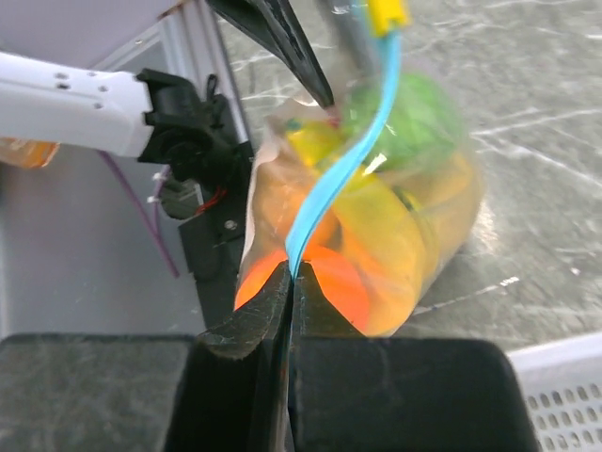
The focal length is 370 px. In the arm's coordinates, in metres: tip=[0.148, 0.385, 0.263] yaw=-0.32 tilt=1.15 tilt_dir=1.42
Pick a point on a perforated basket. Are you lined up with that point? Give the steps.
Perforated basket: pixel (574, 416)
Going straight down, the gripper lands at: (394, 298)
Offset right in the image ≈ 0.141 m
Offset up in the image ≈ -0.099 m
Image right, in the arm's axes = (cos(yaw), sin(yaw)) = (cos(-0.32), sin(-0.32)) = (0.949, -0.315)
Image up, in the arm's axes = (-sin(yaw), cos(yaw)) = (0.315, 0.949)
Move = offset right · image right + offset up · image up = 0.141 · (0.949, -0.315) + (-0.099) · (0.315, 0.949) = (0.103, -0.138) m
New position = tip + move = (0.148, 0.385) + (0.103, -0.138) = (0.251, 0.247) m
Distance to move = √(0.103² + (-0.138)²) = 0.172 m
Lined up (within 0.02 m)? 0.172 ≥ 0.02, so no
